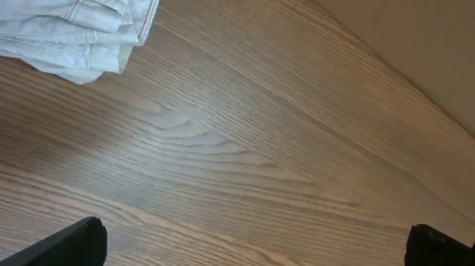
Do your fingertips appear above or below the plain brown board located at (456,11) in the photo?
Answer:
below
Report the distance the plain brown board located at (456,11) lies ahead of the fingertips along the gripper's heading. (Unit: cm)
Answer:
~33.9 centimetres
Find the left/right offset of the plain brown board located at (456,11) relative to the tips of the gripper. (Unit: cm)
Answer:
right 24.6 centimetres
